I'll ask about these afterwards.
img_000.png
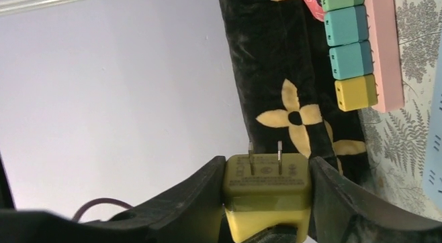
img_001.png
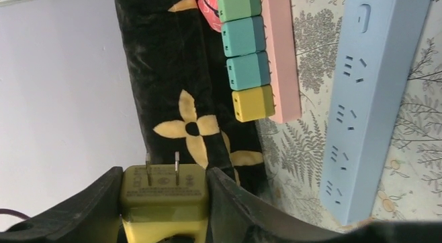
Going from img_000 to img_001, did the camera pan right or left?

right

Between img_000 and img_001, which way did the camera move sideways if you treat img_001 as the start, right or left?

left

